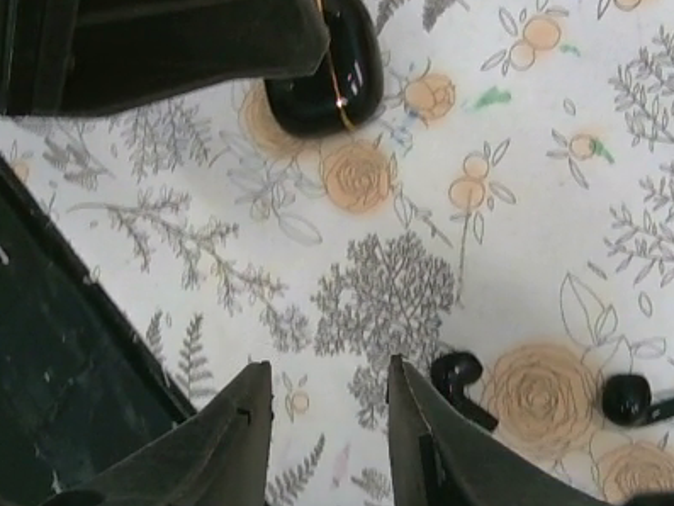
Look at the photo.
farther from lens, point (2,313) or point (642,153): point (2,313)
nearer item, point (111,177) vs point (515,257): point (515,257)
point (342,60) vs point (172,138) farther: point (172,138)
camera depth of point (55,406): 30 cm
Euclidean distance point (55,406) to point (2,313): 5 cm
